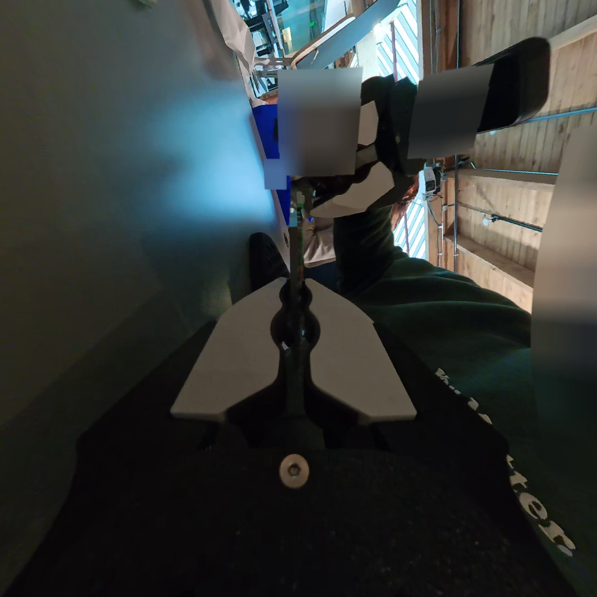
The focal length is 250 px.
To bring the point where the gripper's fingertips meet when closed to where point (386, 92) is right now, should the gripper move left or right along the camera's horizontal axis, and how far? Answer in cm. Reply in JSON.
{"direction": "right", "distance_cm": 7.2}

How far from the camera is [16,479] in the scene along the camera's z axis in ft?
0.22

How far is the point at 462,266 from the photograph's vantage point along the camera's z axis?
4.78 meters

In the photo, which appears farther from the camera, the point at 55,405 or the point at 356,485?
the point at 55,405

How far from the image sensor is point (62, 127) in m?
0.10

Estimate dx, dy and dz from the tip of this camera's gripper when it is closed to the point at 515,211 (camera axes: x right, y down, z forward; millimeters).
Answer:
(2929, -1166, 3242)

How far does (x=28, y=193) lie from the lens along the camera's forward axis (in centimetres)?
8.4

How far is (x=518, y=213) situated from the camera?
3.34 meters

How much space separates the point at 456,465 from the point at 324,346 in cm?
4.4

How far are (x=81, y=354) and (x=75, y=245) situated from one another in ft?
0.14

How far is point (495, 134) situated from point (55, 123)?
4858 mm

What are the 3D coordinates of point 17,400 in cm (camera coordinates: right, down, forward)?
(-7.9, 2.8, 7.0)

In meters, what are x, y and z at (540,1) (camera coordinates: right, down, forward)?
(2.366, -2.901, 2.448)

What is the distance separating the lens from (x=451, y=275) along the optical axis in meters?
0.35

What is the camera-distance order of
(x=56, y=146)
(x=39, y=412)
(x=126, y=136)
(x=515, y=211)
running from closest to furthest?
(x=39, y=412) → (x=56, y=146) → (x=126, y=136) → (x=515, y=211)

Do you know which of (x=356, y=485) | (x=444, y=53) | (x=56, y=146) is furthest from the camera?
(x=444, y=53)

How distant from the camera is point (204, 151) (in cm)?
23.4

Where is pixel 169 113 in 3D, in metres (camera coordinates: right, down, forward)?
(-0.096, -0.139, 0.188)

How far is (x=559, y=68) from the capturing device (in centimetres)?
245.7

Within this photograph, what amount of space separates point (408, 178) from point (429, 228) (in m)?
5.49

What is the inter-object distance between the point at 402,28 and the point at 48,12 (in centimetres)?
651.0

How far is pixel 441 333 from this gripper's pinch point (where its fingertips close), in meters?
0.19

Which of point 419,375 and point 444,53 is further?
point 444,53

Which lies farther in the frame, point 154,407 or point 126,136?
point 126,136

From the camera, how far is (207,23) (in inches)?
13.39

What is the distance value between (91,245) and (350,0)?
704.8cm

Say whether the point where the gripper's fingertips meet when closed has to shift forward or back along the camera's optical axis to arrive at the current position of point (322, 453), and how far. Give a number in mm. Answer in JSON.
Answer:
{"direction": "back", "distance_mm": 92}
